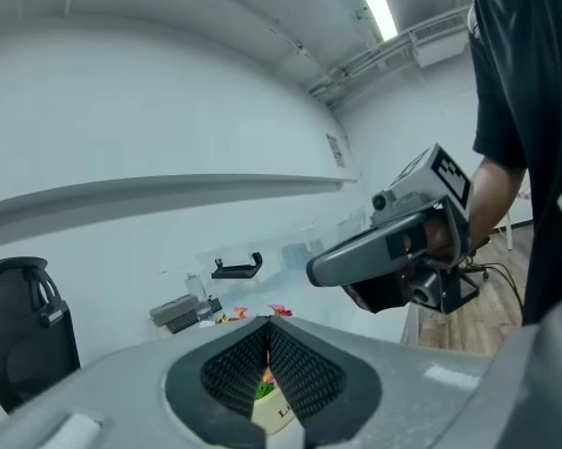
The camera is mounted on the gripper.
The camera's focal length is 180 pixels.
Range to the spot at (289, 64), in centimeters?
194.9 centimeters
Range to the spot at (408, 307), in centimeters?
40.4 centimeters
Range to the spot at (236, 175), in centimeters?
122.6 centimeters
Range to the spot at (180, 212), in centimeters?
99.7 centimeters
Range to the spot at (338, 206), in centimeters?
253.8 centimeters
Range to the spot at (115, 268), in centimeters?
67.8 centimeters
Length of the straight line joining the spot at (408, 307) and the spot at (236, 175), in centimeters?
120.3 centimeters
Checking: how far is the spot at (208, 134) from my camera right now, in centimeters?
108.2 centimeters
